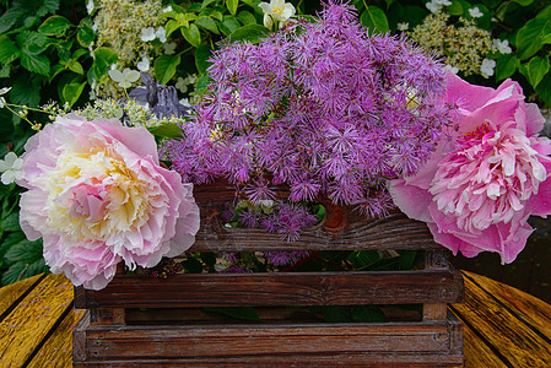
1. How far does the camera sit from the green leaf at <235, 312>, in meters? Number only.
0.803
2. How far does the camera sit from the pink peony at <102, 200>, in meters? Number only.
0.670
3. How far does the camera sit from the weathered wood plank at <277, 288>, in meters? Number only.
0.759
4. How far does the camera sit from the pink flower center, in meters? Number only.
0.683
